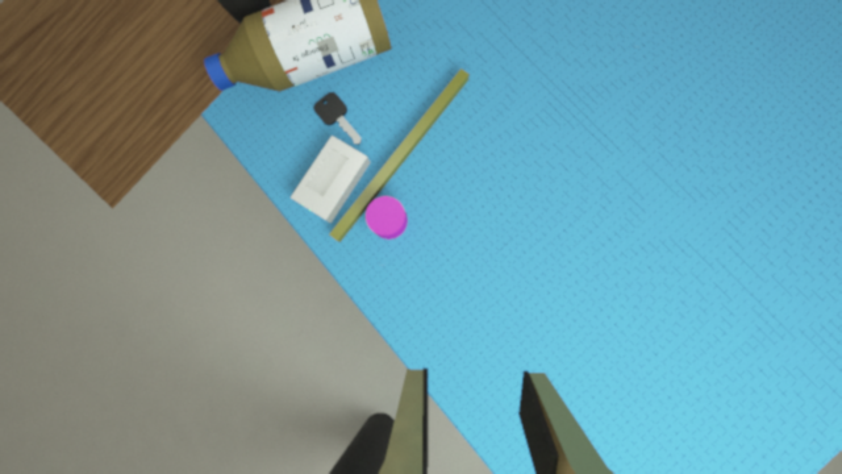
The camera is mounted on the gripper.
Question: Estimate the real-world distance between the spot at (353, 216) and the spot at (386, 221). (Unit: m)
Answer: 0.036 m.

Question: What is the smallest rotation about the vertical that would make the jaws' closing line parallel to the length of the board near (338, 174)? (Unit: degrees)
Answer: 59°.

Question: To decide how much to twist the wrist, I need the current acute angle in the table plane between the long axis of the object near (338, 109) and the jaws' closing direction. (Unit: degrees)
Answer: 49°.

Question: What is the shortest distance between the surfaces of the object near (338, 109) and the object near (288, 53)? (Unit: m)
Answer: 0.016 m.

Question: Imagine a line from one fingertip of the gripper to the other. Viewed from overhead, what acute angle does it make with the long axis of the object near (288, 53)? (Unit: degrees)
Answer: 22°.

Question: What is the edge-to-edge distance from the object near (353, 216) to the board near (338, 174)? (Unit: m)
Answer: 0.009 m.

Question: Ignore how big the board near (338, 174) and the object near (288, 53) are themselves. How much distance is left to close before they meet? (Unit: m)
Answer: 0.056 m.

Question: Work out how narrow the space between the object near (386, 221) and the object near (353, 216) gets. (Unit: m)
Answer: 0.007 m.

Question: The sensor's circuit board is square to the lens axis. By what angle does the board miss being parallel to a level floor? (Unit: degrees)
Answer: 9°.

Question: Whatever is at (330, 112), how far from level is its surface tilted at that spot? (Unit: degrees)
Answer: 0°.

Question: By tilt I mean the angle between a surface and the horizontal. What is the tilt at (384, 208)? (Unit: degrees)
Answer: 0°.

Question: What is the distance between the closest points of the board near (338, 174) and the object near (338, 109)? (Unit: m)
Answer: 0.007 m.

